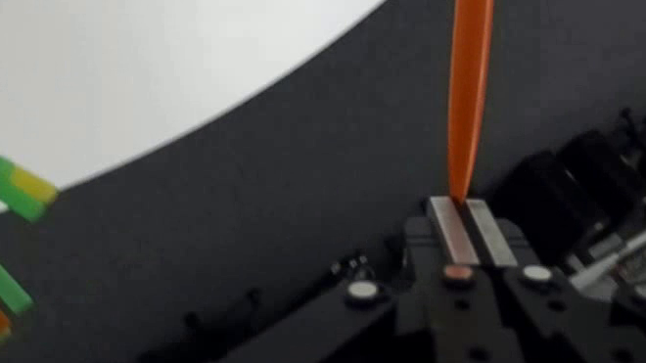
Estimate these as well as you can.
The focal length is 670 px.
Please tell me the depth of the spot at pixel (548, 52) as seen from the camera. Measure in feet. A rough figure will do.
Approx. 10 ft
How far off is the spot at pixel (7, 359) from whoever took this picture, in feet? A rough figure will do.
Approx. 8 ft
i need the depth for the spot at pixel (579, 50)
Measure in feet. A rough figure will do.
Approx. 10 ft
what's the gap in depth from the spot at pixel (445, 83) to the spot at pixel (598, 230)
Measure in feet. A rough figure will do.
Approx. 4 ft
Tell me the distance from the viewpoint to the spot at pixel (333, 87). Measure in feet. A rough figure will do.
Approx. 7 ft
